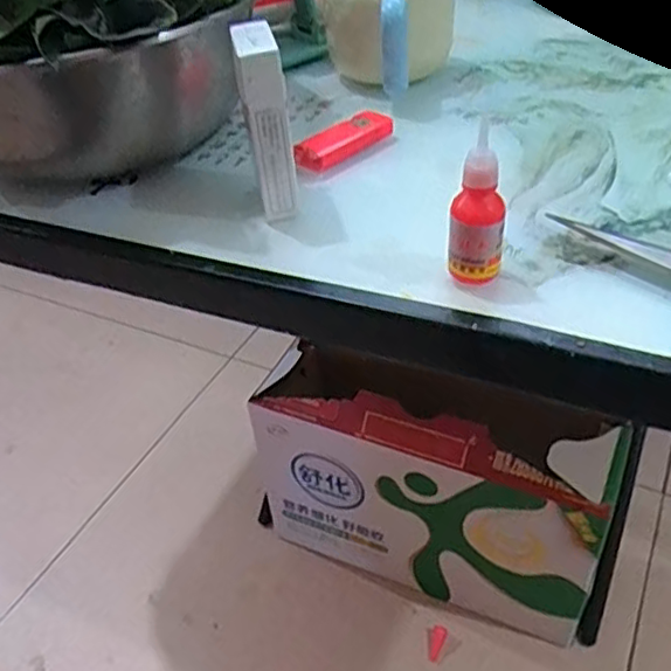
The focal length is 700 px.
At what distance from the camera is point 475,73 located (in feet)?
1.880

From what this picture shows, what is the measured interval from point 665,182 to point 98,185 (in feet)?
1.202

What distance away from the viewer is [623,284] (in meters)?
0.351

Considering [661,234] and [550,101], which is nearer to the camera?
[661,234]

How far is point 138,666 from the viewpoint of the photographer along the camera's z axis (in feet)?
2.313

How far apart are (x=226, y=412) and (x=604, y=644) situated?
53.5 cm

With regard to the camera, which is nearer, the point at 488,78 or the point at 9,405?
the point at 488,78

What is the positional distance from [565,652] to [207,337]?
2.134 ft

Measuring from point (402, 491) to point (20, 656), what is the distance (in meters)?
0.438

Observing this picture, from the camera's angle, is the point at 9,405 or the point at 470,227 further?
the point at 9,405

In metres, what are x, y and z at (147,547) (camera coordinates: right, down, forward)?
(-0.218, 0.247, 0.816)

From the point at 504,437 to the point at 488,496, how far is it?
2.51 inches

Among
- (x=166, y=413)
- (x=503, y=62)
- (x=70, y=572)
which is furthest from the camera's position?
(x=166, y=413)

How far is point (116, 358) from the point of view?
1071mm

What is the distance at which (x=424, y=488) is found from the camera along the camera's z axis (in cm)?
62.6

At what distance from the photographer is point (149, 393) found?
1.013 m

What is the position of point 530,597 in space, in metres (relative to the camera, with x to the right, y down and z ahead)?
(0.178, 0.239, 0.639)

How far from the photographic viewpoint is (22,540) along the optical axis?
2.746 feet

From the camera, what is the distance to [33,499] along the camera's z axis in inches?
34.73

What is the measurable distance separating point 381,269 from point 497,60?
0.313 m

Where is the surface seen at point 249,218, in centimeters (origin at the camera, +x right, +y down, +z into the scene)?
(-5.3, -7.2, 43.0)

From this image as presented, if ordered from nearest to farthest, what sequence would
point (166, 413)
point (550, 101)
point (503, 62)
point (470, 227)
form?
point (470, 227) → point (550, 101) → point (503, 62) → point (166, 413)

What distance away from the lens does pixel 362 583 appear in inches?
29.65
